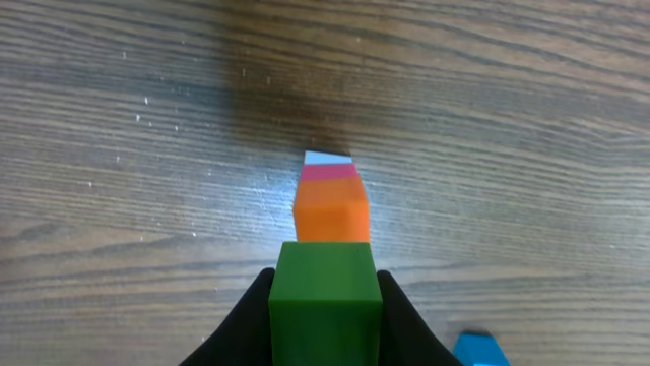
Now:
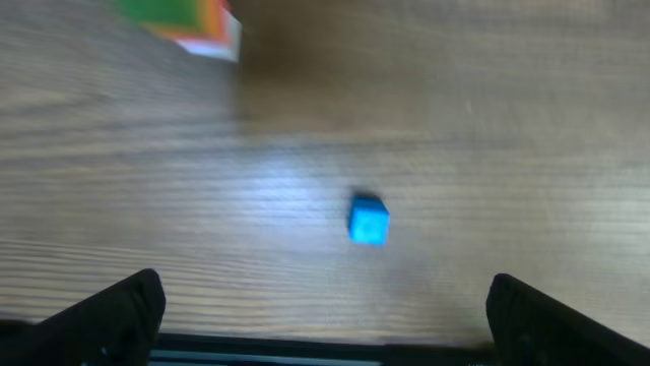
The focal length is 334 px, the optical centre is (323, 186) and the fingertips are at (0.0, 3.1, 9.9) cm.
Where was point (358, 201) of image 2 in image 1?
[466, 336]
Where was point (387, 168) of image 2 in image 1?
[503, 304]
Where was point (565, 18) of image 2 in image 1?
out of view
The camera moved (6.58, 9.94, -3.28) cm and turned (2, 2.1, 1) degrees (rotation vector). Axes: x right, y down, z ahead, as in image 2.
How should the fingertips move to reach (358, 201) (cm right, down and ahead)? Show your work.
Match in image 1: (466, 336)
Lens distortion: small
Without the rotation = (466, 336) rotated by (-2, -2.1, -1) degrees = (457, 345)
Parallax in y = 345 − 201 = 144 px
Pixels from centre = 345 − 186 = 159 px
Depth = (focal length × move down − pixels from centre × move ahead) / parallax = (334 × 9.94 − 159 × (-3.28)) / 144 = (3319.96 − (-521.52)) / 144 = 3841.48 / 144 = 26.7 cm
Right of the camera = (x − centre x) × depth / focal length = (358 − 323) × 26.7 / 334 = 2.8 cm
Down from the camera = (y − centre y) × depth / focal length = (201 − 186) × 26.7 / 334 = 1.2 cm
From the fingertips = (right, down, depth) − fingertips = (2.8, 1.2, 26.7) − (0.0, 3.1, 9.9) = (2.8, -1.9, 16.8) cm
Between the fingers? no
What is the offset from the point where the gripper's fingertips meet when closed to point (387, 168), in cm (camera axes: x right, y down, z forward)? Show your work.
Match in image 1: (503, 304)
Lens distortion: small
Without the rotation = (503, 304) rotated by (-2, -2.1, -1) degrees = (492, 312)
Parallax in y = 312 − 168 = 144 px
Pixels from centre = 312 − 186 = 126 px
Depth = (focal length × move down − pixels from centre × move ahead) / parallax = (334 × 9.94 − 126 × (-3.28)) / 144 = (3319.96 − (-413.28)) / 144 = 3733.24 / 144 = 25.9 cm
Right of the camera = (x − centre x) × depth / focal length = (387 − 323) × 25.9 / 334 = 5.0 cm
Down from the camera = (y − centre y) × depth / focal length = (168 − 186) × 25.9 / 334 = -1.4 cm
From the fingertips = (right, down, depth) − fingertips = (5.0, -1.4, 25.9) − (0.0, 3.1, 9.9) = (5.0, -4.5, 16.0) cm
Between the fingers? no
